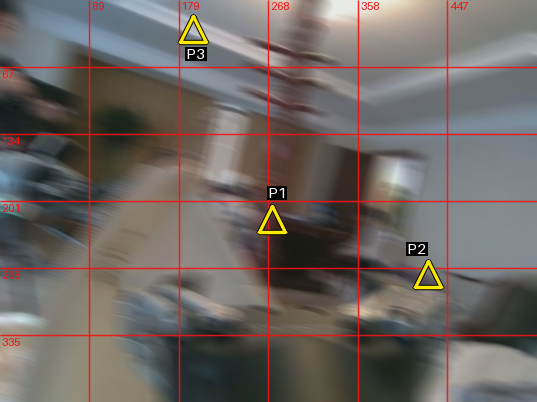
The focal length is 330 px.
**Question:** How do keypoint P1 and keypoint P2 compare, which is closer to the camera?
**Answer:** Keypoint P1, I think.

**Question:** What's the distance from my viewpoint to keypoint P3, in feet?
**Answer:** It's roughly 11.1 ft from the lens.

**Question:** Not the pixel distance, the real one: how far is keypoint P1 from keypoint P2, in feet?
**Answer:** It comes to 11.1 ft.

